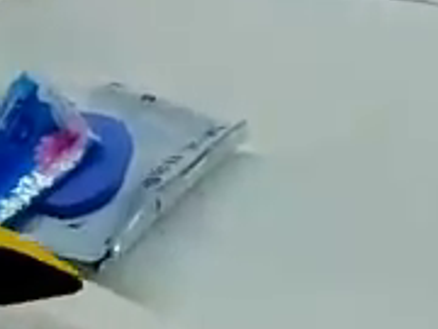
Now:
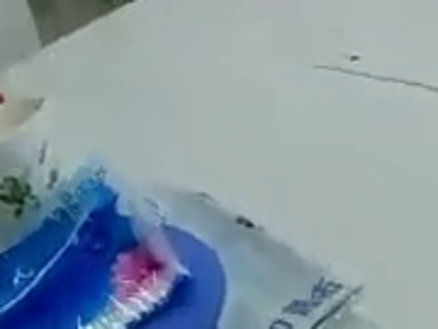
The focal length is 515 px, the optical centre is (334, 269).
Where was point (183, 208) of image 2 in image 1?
[98, 99]
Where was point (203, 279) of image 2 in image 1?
[111, 143]
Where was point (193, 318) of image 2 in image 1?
[101, 171]
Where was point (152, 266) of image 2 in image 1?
[69, 141]
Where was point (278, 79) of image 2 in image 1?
[185, 0]
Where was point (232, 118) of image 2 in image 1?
[143, 34]
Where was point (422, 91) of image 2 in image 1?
out of view
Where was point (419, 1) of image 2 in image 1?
out of view
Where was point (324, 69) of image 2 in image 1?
out of view
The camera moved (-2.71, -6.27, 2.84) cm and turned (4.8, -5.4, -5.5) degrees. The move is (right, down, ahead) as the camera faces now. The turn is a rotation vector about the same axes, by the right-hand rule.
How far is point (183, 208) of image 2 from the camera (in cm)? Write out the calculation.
Match in image 1: (98, 99)
Lens distortion: too large to triangulate
Depth ≈ 28.9 cm
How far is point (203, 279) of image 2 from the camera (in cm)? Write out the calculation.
Match in image 1: (111, 143)
Lens distortion: too large to triangulate
Depth ≈ 25.2 cm
